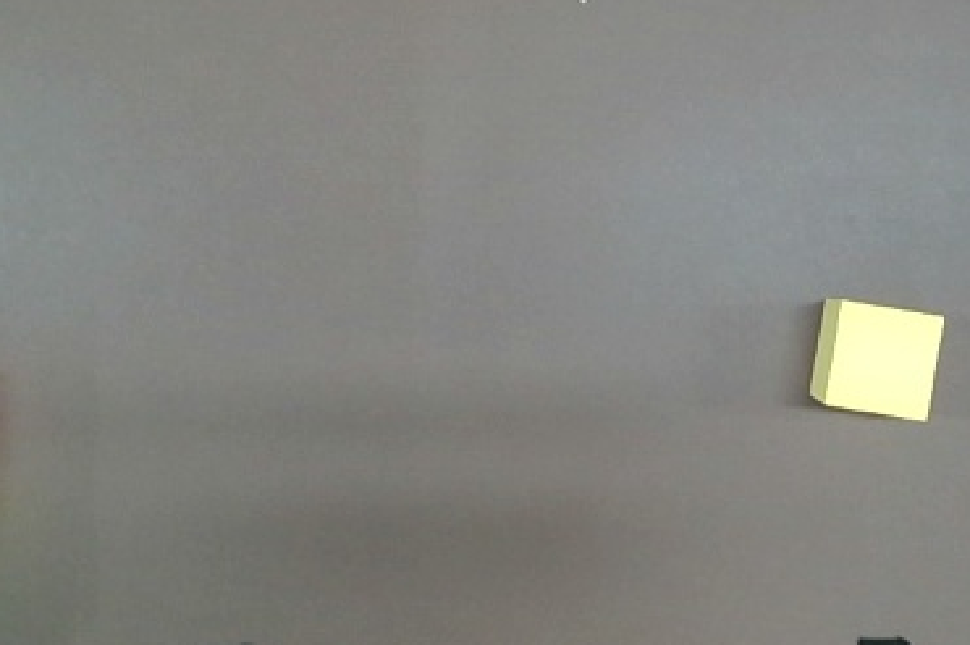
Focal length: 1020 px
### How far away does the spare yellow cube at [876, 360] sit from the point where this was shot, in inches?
23.1 inches or so.

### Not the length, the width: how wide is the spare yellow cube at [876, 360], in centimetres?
The spare yellow cube at [876, 360]: about 6.9 centimetres.

